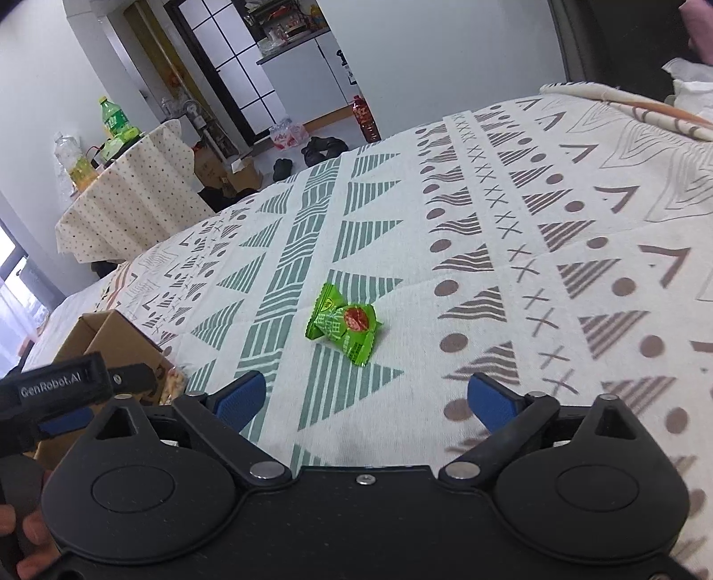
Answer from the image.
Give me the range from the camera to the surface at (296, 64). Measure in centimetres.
201.5 centimetres.

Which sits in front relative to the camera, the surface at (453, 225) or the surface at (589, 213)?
The surface at (589, 213).

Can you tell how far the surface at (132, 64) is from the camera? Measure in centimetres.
182.1 centimetres.

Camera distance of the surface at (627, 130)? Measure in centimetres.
21.8 centimetres.

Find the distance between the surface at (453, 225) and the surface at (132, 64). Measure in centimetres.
325.7 centimetres.

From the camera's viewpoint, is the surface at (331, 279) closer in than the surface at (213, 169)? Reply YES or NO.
YES.

